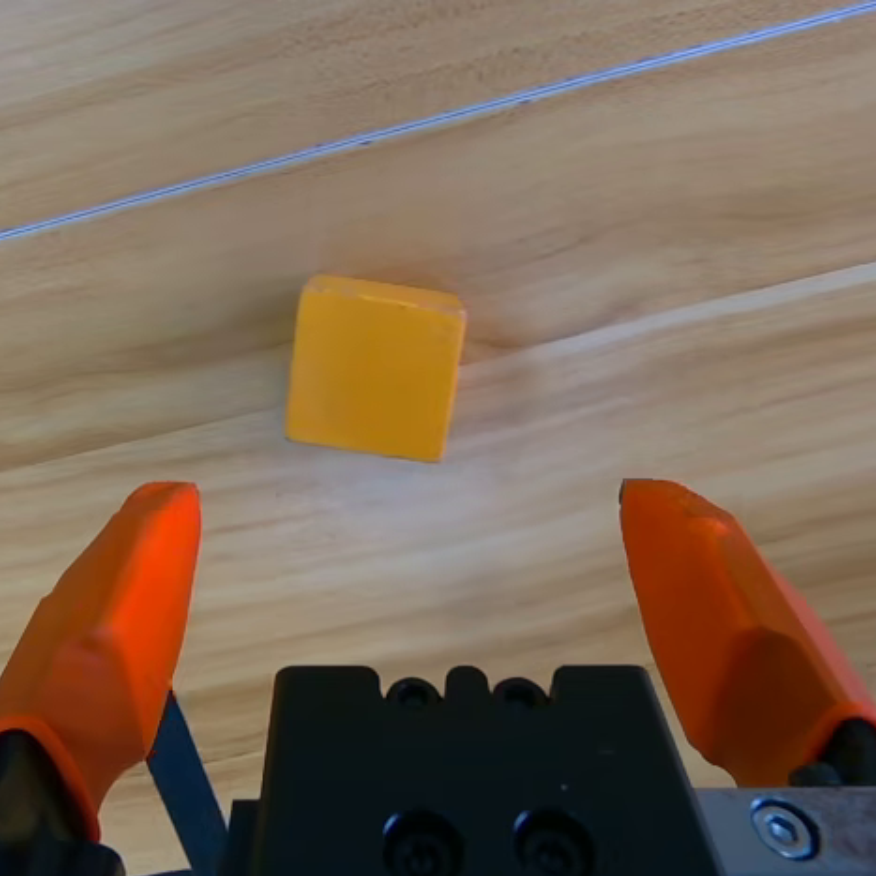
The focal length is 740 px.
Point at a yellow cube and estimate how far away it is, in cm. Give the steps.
Location: (376, 346)
Edge pixels: (293, 355), (455, 380)
Size in the image = sqrt((455 - 293)^2 + (380 - 355)^2) = 164 px
True size ≈ 3.9 cm
Distance = focal length * true size / size in the image = 740 * 3.9 / 164 = 17.6 cm
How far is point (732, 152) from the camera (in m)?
0.197
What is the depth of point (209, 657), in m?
0.252
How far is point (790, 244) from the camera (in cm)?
20.5
